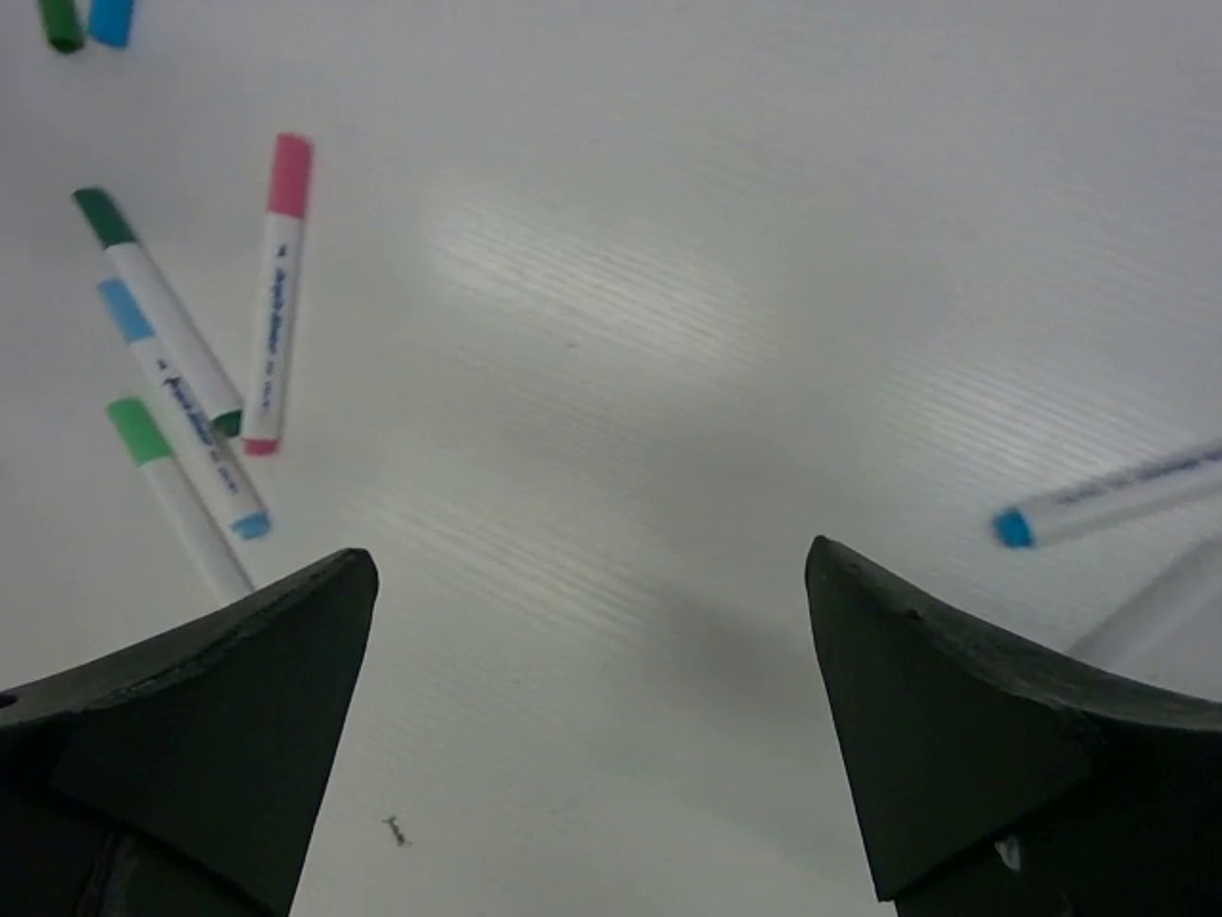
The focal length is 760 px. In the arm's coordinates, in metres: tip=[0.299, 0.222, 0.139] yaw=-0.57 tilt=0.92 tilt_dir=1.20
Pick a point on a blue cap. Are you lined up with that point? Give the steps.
Blue cap: pixel (121, 304)
Where the gripper would land if it went straight down: (686, 527)
Gap right in the image: about -0.229 m
Gap up in the image: about 0.091 m
Image right, in the arm's axes = (cos(yaw), sin(yaw)) = (cos(-0.57), sin(-0.57)) = (0.842, -0.540)
Image up, in the arm's axes = (-sin(yaw), cos(yaw)) = (0.540, 0.842)
Move = gap right * image right + gap up * image up = -0.229 * (0.842, -0.540) + 0.091 * (0.540, 0.842) = (-0.144, 0.200) m
Goal = tip + move = (0.299, 0.222) + (-0.144, 0.200) = (0.155, 0.422) m
Length of the move = sqrt((-0.144)^2 + 0.200^2) = 0.246 m
Lined up (within 0.02 m)? 0.246 >= 0.02, so no
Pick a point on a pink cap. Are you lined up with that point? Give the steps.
Pink cap: pixel (291, 167)
Where the gripper would land if it went straight down: (686, 527)
Gap right in the image: about -0.147 m
Gap up in the image: about 0.137 m
Image right, in the arm's axes = (cos(yaw), sin(yaw)) = (cos(-0.57), sin(-0.57)) = (0.842, -0.540)
Image up, in the arm's axes = (-sin(yaw), cos(yaw)) = (0.540, 0.842)
Move = gap right * image right + gap up * image up = -0.147 * (0.842, -0.540) + 0.137 * (0.540, 0.842) = (-0.050, 0.195) m
Goal = tip + move = (0.299, 0.222) + (-0.050, 0.195) = (0.249, 0.417) m
Length of the move = sqrt((-0.050)^2 + 0.195^2) = 0.201 m
Lined up (within 0.02 m)? 0.201 >= 0.02, so no
